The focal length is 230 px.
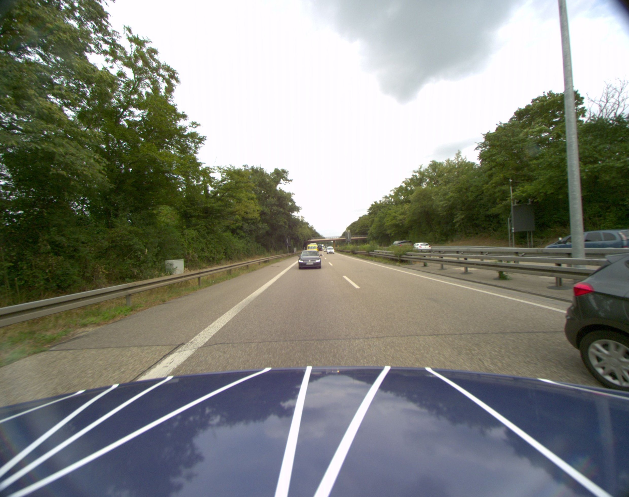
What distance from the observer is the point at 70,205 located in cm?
650

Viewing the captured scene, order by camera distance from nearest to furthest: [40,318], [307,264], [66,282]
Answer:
1. [40,318]
2. [66,282]
3. [307,264]

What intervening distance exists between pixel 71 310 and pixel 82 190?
5.38 m

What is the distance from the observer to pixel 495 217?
108 ft

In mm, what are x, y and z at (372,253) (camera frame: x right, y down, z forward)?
(6597, 622, 26273)

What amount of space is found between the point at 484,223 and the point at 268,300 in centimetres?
4286

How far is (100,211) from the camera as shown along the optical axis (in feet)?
42.8

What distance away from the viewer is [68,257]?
25.5 feet

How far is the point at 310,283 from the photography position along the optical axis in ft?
35.9

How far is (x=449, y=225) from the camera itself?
45.0 metres

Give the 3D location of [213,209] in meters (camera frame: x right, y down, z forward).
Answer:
(-8.58, -3.29, 19.56)

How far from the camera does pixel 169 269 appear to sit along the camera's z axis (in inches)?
405

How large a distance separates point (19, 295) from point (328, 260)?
17509mm

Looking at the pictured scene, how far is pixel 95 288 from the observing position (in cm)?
842

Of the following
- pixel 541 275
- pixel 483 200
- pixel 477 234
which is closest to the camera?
pixel 541 275

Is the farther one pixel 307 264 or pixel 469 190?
pixel 469 190

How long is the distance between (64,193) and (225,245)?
15.3 metres

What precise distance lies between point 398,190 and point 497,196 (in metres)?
41.3

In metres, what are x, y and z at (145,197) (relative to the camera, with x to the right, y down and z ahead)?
(-8.61, -2.58, 11.62)

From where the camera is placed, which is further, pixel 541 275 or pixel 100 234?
pixel 100 234

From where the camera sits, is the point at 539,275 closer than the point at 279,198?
Yes

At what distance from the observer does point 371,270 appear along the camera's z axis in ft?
41.4

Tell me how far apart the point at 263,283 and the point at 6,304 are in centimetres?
782
